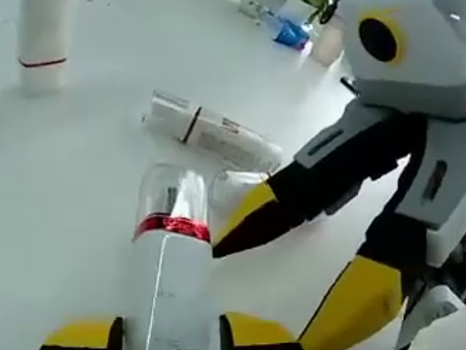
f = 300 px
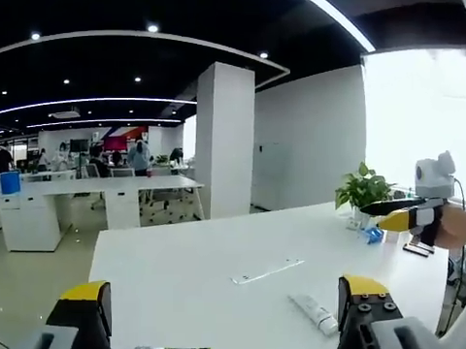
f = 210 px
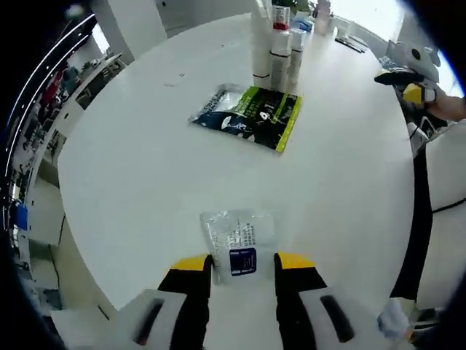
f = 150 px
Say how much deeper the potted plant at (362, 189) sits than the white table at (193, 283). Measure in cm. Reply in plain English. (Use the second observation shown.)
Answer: The potted plant at (362, 189) is farther by 42.4 centimetres.
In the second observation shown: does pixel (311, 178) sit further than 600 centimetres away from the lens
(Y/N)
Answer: N
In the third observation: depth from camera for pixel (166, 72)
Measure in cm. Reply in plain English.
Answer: Around 31.3 centimetres.
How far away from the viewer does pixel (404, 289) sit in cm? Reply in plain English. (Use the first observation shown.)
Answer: Roughly 9.2 centimetres.
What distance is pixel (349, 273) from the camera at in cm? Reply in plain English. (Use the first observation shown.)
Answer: Roughly 10.0 centimetres from the viewpoint.
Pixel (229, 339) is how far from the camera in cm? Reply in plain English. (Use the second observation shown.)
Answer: Its depth is about 32.9 centimetres.
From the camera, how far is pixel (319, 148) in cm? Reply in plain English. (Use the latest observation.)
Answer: That's 19.6 centimetres.
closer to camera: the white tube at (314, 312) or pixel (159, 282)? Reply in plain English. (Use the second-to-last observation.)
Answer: Should be the white tube at (314, 312).
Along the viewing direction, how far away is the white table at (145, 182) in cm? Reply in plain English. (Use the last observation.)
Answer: Its depth is about 20.3 centimetres.
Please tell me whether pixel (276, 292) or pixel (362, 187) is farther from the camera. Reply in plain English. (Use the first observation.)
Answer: Pixel (362, 187) is further.
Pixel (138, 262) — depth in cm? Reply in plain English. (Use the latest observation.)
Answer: 16.4 centimetres.
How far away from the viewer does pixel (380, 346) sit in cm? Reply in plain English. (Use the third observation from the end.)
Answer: Estimated at 20.6 centimetres.
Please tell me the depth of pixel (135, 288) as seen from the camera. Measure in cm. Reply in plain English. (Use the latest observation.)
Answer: Estimated at 15.1 centimetres.
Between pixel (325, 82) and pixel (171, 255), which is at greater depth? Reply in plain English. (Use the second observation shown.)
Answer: I think pixel (325, 82).
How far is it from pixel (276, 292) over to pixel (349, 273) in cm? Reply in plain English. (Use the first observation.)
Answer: I'd say 10.4 centimetres.
